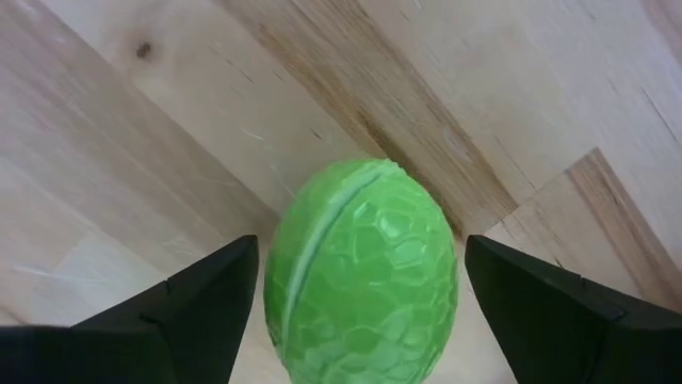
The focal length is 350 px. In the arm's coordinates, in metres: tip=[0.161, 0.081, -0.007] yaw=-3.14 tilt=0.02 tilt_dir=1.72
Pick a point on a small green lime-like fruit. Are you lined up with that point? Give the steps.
Small green lime-like fruit: at (360, 273)
Where the gripper would land: (373, 250)
Gap right in the image ≈ -0.006 m
Gap up in the image ≈ 0.010 m (measured parallel to the ground, though from here the point appears below the landing spot)
Image right, in the arm's axes = (cos(yaw), sin(yaw)) = (cos(-3.14), sin(-3.14)) = (-1.000, -0.002)
Image up, in the arm's axes = (-sin(yaw), cos(yaw)) = (0.002, -1.000)
Move = gap right * image right + gap up * image up = -0.006 * (-1.000, -0.002) + 0.010 * (0.002, -1.000) = (0.006, -0.010) m
Target = tip + move = (0.161, 0.081) + (0.006, -0.010) = (0.167, 0.071) m
Length of the move = sqrt(0.006^2 + (-0.010)^2) = 0.012 m
Lined up (within 0.02 m)? 0.012 < 0.02, so yes
